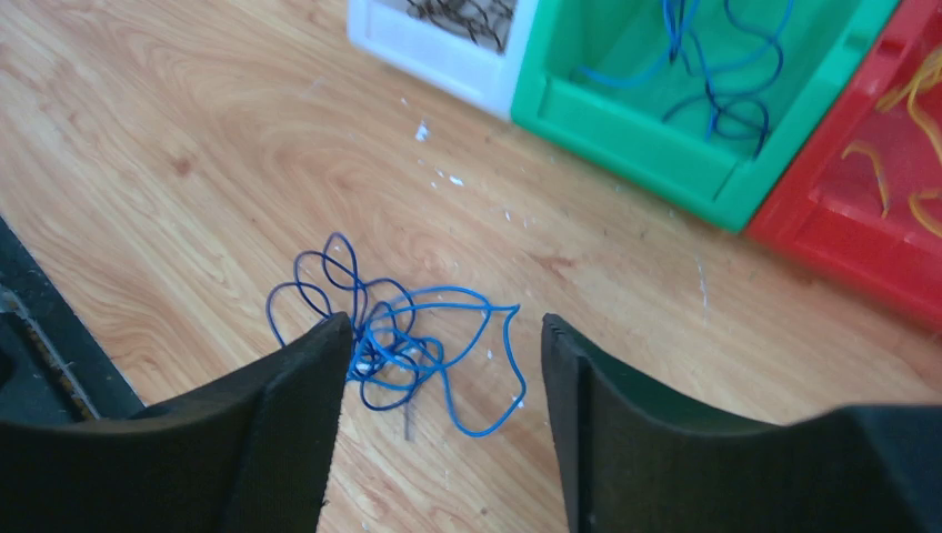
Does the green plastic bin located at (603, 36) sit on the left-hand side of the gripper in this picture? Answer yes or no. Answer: No.
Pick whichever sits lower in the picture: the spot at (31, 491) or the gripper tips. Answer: The spot at (31, 491).
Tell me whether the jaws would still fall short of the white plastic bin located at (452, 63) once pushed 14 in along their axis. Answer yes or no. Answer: No.
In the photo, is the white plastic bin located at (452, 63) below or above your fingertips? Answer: Above.
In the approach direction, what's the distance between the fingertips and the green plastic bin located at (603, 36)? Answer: 17.7 cm.
